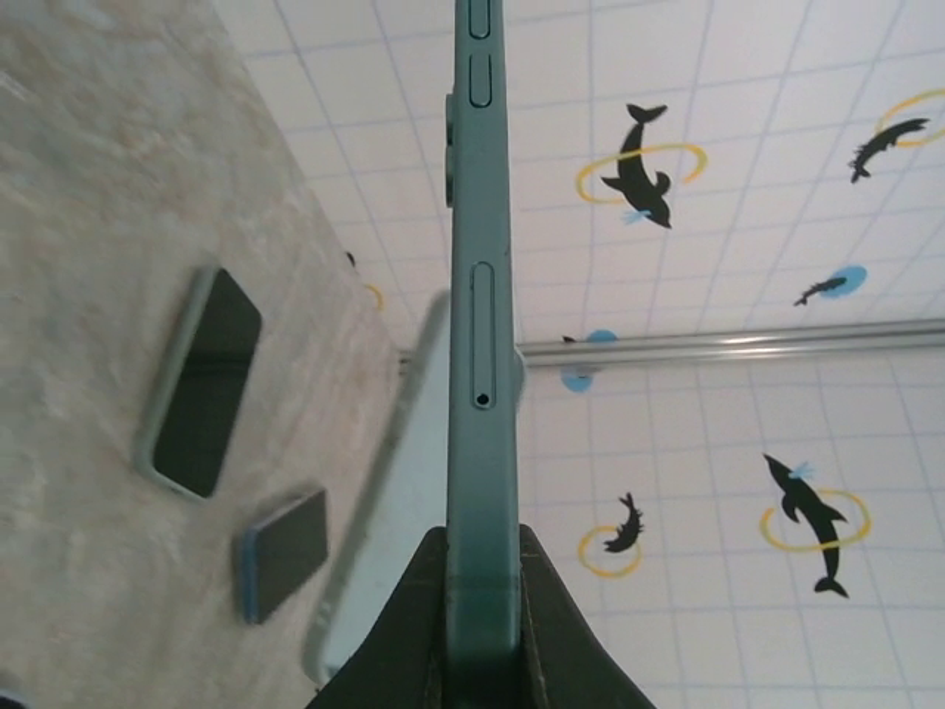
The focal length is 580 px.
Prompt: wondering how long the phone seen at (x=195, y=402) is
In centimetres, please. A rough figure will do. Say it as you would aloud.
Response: Fifteen centimetres

